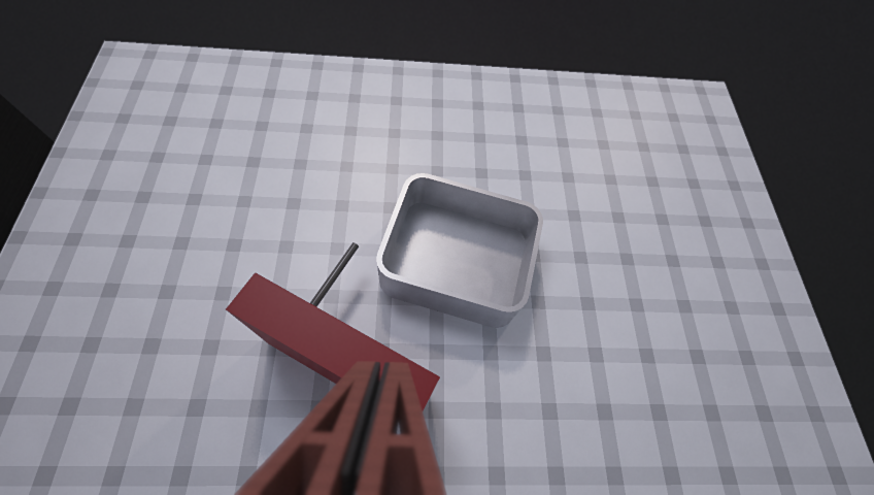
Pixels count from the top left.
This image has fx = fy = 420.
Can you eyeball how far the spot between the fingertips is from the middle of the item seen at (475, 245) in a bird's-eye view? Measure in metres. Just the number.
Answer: 0.149
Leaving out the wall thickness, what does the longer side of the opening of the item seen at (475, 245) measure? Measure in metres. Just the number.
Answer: 0.114
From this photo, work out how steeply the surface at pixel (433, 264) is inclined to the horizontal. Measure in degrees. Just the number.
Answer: 0
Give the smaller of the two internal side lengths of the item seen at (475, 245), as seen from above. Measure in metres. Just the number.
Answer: 0.094
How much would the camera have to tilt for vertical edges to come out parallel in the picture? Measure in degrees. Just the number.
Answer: 64
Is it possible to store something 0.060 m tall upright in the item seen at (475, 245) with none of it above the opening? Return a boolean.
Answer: false
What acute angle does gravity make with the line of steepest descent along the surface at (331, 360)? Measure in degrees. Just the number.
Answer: 90
